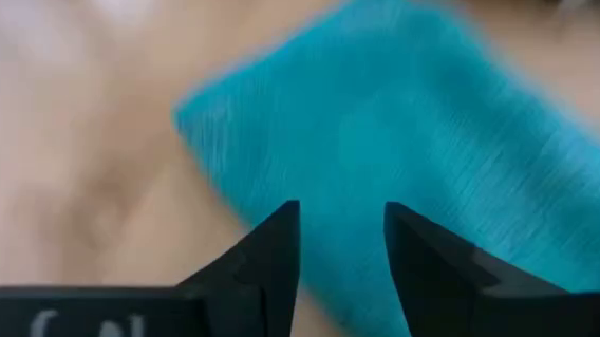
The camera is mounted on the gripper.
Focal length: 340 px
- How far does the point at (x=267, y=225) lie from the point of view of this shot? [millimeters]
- 90 millimeters
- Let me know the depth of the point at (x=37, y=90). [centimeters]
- 15.4 centimeters
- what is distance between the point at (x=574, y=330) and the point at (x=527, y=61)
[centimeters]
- 18.1 centimeters
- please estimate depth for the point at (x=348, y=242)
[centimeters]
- 12.8 centimeters
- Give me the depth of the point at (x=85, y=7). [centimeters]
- 17.8 centimeters
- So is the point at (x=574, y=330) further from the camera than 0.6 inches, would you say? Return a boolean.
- True
